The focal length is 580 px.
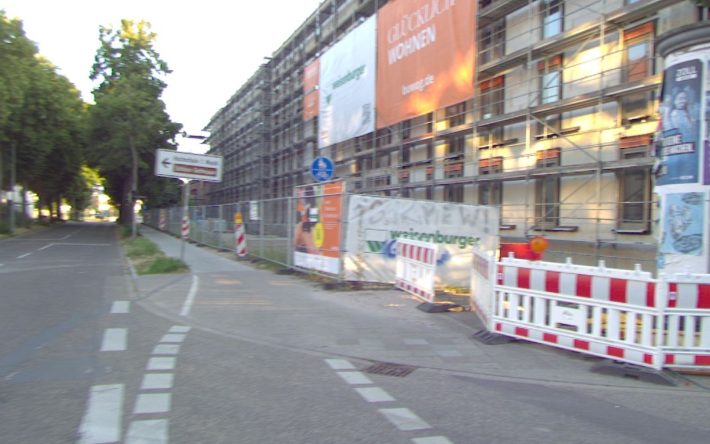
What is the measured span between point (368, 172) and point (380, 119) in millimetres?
4836

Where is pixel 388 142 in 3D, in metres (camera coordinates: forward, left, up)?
(29.23, -1.68, 3.84)

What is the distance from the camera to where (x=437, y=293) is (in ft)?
37.5

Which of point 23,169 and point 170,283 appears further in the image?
point 23,169

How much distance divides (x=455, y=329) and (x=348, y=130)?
26.7 m

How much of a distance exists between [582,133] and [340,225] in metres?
10.2

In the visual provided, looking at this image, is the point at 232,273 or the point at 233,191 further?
the point at 233,191

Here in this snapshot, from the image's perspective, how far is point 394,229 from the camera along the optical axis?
12273mm

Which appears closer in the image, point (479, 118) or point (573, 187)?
point (573, 187)

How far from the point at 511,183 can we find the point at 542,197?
5.83 feet

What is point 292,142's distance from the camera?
4464 centimetres

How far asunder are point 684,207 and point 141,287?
10.2 m

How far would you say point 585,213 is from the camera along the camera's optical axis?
18.5m

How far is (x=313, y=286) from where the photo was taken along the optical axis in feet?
40.6

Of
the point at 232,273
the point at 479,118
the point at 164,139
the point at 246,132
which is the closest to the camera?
the point at 232,273

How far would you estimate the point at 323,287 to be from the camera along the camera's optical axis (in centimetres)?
1206

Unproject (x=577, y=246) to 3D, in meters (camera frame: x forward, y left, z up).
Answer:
(18.72, -7.21, -0.75)

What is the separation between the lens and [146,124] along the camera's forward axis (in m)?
39.3

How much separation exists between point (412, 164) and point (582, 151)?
1144cm

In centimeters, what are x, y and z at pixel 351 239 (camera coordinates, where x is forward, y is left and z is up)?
(1220, 8, -35)

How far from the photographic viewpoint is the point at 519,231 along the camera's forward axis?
21.4 metres

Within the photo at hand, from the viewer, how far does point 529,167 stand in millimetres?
19198

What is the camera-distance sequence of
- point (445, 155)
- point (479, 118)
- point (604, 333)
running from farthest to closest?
point (445, 155), point (479, 118), point (604, 333)
